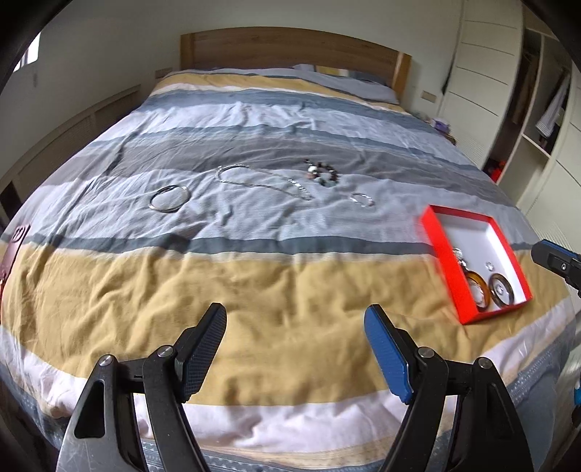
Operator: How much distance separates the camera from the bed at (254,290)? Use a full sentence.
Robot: The distance between the camera and the bed at (254,290) comes out to 22.8 cm.
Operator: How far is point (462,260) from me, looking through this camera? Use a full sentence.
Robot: The range from the camera to point (462,260) is 30.2 cm.
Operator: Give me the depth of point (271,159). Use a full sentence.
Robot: Measured from the camera, point (271,159) is 42.4 cm away.
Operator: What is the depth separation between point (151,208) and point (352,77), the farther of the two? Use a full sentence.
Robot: The extra depth of point (352,77) over point (151,208) is 98.6 cm.
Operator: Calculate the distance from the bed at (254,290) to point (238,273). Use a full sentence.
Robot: Point (238,273) lies at a distance from the bed at (254,290) of about 2.9 cm.
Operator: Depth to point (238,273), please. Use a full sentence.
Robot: The depth of point (238,273) is 24.0 cm.
